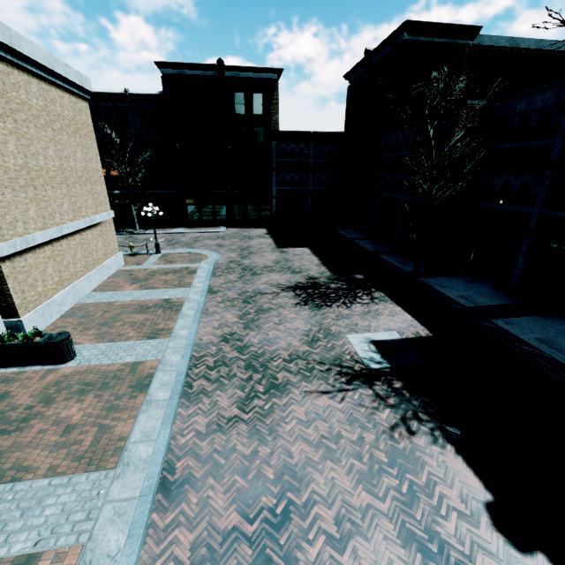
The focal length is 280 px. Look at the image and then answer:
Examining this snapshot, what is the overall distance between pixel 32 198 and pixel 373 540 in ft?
48.9

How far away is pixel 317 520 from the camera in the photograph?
201 inches

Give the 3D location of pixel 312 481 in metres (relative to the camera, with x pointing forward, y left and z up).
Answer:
(5.75, -0.62, -4.05)

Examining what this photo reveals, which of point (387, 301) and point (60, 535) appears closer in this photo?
point (60, 535)

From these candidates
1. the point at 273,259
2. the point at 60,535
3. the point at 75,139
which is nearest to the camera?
the point at 60,535

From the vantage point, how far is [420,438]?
669 cm

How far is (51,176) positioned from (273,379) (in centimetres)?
1273

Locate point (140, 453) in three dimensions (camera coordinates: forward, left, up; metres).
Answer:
(6.16, 3.09, -3.72)

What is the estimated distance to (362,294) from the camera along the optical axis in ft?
47.9

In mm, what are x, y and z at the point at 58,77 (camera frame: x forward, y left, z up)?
(12812, 10150, 9309)

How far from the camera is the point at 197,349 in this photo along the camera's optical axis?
10.0 m

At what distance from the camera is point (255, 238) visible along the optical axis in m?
26.9

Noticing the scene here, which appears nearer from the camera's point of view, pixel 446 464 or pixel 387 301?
pixel 446 464

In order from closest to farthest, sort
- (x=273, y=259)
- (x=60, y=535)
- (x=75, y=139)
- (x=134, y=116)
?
1. (x=60, y=535)
2. (x=75, y=139)
3. (x=273, y=259)
4. (x=134, y=116)

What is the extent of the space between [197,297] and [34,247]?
6493 mm

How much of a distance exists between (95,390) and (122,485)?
3370mm

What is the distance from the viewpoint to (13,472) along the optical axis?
5781 millimetres

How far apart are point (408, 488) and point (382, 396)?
2.49m

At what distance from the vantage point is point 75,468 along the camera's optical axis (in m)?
5.87

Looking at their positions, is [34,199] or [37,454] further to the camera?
[34,199]

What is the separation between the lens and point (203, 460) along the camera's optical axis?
6164 mm

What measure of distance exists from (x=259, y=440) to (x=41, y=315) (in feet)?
33.1

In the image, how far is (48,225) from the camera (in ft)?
38.5
